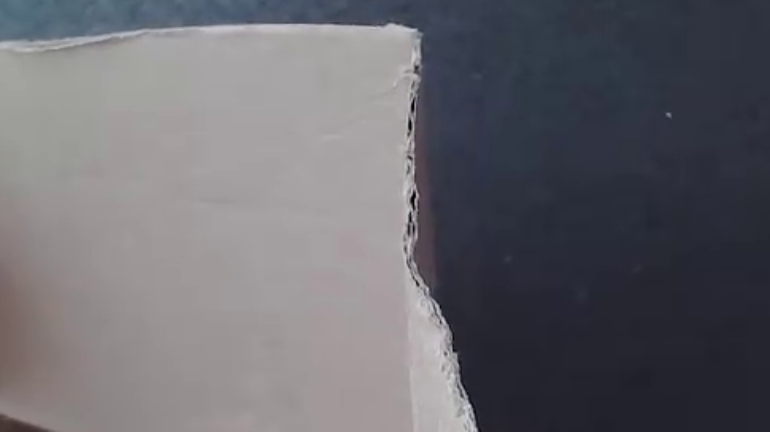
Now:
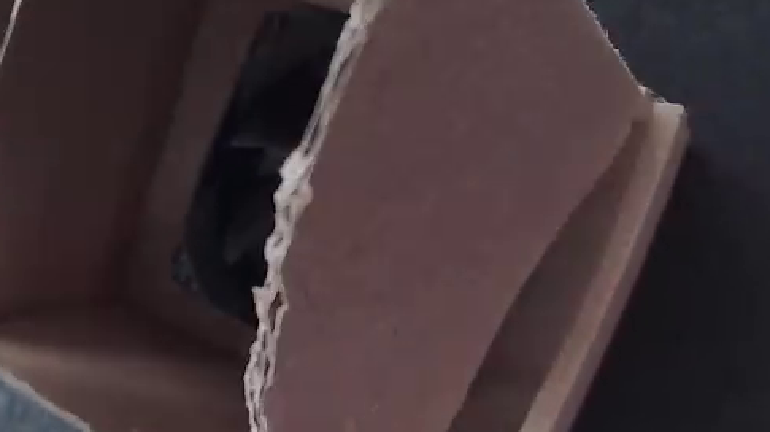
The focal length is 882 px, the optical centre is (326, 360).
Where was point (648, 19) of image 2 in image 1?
out of view
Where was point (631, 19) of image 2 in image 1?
out of view
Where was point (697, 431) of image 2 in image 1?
out of view
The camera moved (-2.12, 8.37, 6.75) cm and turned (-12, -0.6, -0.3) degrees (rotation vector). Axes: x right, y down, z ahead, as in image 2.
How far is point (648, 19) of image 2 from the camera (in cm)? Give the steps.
In image 1: out of view, so can't triangulate
Depth ≈ 22.6 cm
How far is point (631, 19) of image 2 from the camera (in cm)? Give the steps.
In image 1: out of view, so can't triangulate
Depth ≈ 22.8 cm
